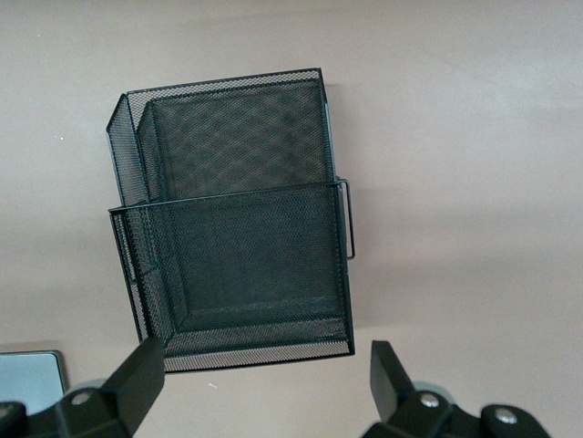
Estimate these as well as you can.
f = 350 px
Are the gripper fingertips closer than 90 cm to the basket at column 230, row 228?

yes

